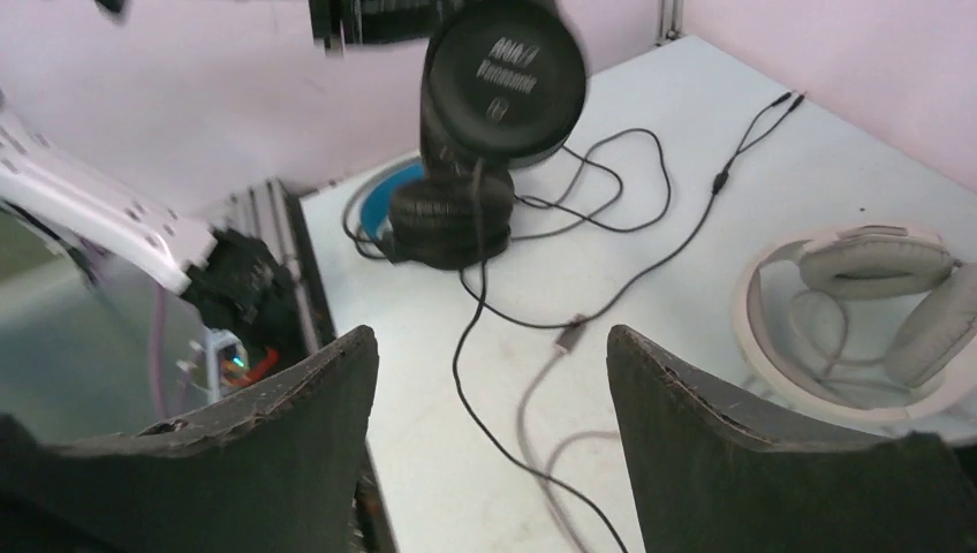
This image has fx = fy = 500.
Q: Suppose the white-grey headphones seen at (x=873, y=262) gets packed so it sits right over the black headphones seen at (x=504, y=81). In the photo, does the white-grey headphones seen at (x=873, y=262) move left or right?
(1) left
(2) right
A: 1
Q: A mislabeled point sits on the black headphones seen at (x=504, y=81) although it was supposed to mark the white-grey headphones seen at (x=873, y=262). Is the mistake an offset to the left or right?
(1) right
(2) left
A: 2
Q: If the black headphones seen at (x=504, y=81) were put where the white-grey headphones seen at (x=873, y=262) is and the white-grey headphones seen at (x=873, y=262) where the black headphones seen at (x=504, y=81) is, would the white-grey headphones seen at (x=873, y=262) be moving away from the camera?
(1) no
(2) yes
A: 1
